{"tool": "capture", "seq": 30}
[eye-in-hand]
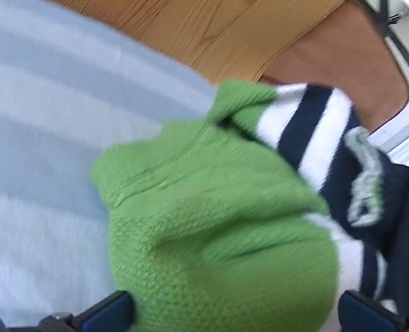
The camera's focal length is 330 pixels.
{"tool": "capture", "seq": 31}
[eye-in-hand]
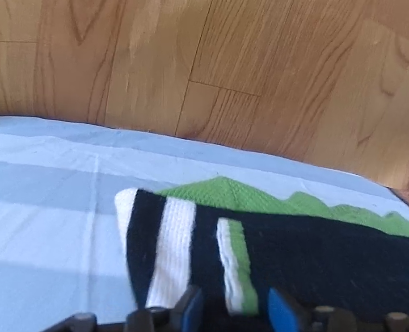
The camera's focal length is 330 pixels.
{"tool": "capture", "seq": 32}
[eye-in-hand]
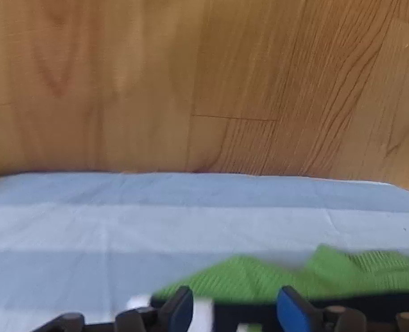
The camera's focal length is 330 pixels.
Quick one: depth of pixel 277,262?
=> Roughly 27.1 cm
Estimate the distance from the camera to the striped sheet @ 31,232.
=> Roughly 26.7 cm
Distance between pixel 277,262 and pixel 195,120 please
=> Roughly 15.9 cm
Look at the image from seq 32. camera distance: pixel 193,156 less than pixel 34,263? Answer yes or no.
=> No
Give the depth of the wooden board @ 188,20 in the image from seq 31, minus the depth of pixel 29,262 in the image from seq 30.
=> 19.3 cm
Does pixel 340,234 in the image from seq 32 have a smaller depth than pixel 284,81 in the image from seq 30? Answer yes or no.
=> Yes
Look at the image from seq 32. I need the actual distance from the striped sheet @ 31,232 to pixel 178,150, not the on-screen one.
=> Roughly 17.1 cm
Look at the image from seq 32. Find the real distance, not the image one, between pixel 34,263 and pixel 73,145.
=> Roughly 12.9 cm
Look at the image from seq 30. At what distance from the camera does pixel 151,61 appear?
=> Roughly 39.8 cm
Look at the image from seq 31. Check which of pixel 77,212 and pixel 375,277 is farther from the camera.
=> Pixel 77,212
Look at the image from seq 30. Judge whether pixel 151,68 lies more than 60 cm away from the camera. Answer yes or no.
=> No
